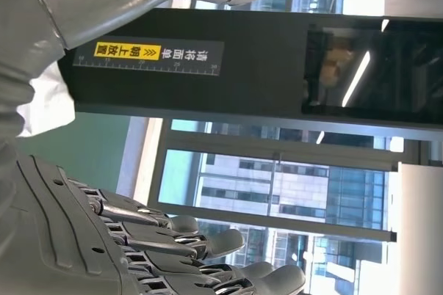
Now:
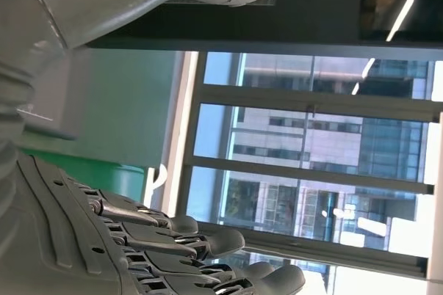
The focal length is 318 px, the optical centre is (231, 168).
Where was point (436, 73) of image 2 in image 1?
hidden
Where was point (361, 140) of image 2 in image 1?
[329, 184]
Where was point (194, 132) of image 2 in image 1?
[161, 176]
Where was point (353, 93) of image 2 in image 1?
[317, 142]
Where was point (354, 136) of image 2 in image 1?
[322, 179]
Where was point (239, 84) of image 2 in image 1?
[207, 131]
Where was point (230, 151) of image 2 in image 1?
[198, 195]
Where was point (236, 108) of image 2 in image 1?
[204, 154]
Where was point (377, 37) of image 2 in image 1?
[322, 112]
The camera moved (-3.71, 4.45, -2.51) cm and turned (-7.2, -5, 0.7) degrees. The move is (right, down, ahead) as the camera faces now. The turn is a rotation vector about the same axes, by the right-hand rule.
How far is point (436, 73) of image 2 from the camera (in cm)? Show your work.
Same point in image 1: hidden, so can't triangulate
Depth: about 217.6 cm
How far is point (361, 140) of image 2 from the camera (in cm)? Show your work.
Same point in image 1: (329, 184)
Lens distortion: small
Without the rotation = (329, 184) rotated by (7.2, 5, -0.7) degrees = (361, 142)
Shift in y = 142 - 140 = 2 px, too small to triangulate
Depth: about 224.9 cm
